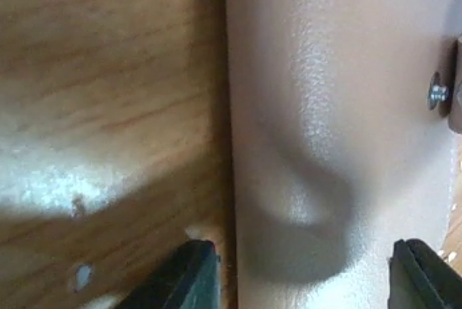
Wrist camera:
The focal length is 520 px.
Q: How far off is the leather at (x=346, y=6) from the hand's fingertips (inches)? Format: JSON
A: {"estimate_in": 1.9}
